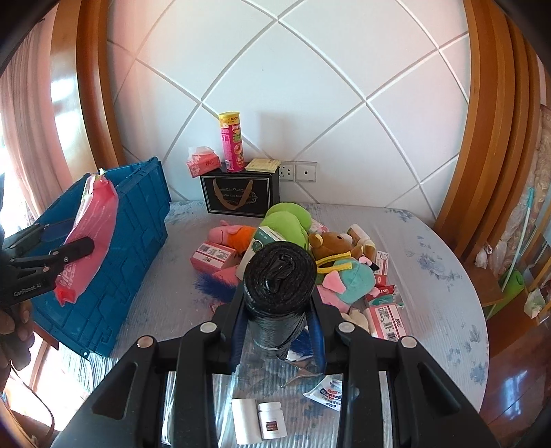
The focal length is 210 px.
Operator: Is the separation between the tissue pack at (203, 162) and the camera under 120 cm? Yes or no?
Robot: yes
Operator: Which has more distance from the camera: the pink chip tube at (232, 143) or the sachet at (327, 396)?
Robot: The pink chip tube, by depth.
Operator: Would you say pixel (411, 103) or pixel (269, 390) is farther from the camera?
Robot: Pixel (411, 103), it's more distant.
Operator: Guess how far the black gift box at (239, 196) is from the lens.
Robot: Roughly 75.7 cm.
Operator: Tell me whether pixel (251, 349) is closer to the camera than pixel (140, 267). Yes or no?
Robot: yes
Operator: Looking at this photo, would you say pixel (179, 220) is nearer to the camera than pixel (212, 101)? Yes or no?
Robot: no
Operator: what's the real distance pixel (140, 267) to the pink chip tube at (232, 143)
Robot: About 47.7 cm apart.
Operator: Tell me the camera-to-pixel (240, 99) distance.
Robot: Approximately 64.4 cm.
